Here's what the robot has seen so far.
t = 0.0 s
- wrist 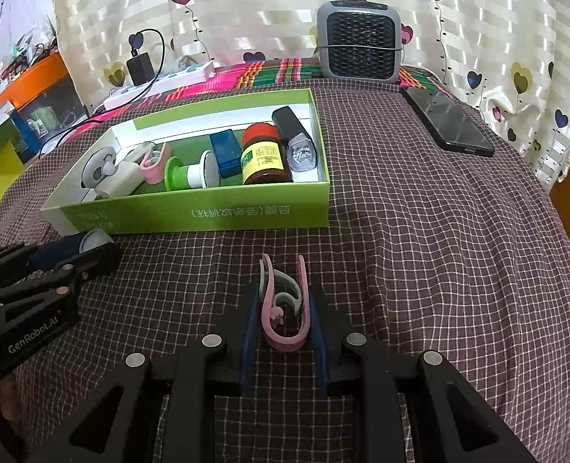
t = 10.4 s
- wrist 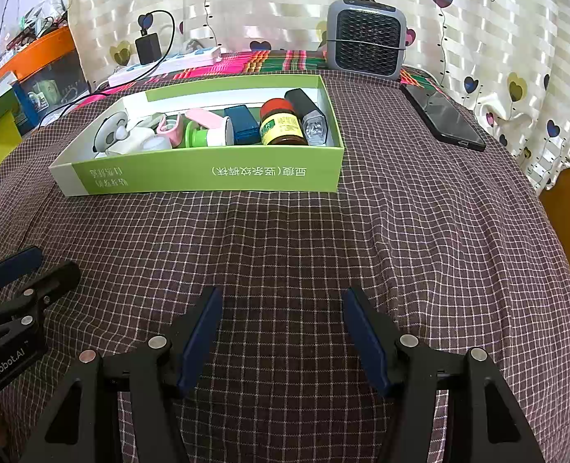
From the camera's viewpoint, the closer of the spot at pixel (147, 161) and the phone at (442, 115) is the spot at pixel (147, 161).
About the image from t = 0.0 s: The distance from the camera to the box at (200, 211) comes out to 142 millimeters.
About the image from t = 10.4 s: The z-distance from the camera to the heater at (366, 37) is 266 millimeters.
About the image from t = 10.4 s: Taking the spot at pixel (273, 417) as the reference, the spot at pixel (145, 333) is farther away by 22 millimeters.
